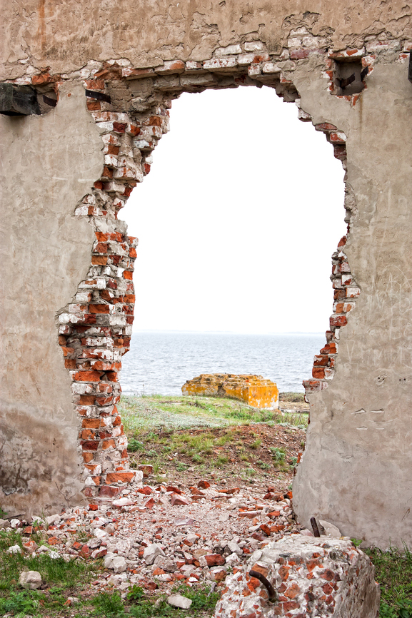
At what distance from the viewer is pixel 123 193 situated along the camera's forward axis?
575cm

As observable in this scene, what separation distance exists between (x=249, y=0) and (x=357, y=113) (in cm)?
144

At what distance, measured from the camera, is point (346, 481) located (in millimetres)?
4609

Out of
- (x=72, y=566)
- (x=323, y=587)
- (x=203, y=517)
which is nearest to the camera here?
(x=323, y=587)

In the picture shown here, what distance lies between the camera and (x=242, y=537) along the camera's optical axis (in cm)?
459

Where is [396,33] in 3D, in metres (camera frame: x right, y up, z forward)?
(1.56, 2.26, 4.64)

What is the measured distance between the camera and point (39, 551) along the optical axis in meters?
4.47

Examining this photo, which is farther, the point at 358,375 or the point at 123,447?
the point at 123,447

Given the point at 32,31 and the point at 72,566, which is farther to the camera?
the point at 32,31

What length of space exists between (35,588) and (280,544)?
73.9 inches

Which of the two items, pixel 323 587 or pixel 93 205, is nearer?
pixel 323 587

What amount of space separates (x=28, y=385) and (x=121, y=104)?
2.94m

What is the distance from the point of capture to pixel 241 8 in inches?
198

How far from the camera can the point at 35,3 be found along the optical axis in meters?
5.76

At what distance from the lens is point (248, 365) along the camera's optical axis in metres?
61.4

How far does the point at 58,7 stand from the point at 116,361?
11.8ft

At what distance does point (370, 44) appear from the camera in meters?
4.70

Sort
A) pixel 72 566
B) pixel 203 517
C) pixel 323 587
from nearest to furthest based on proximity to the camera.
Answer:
pixel 323 587 → pixel 72 566 → pixel 203 517

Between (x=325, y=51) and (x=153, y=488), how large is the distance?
4.46 meters

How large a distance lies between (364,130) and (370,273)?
1.19m

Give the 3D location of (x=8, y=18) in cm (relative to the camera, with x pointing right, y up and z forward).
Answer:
(-204, 301, 584)

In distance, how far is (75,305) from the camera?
549 centimetres

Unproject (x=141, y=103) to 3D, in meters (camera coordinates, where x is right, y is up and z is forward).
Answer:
(-0.64, 2.03, 5.59)
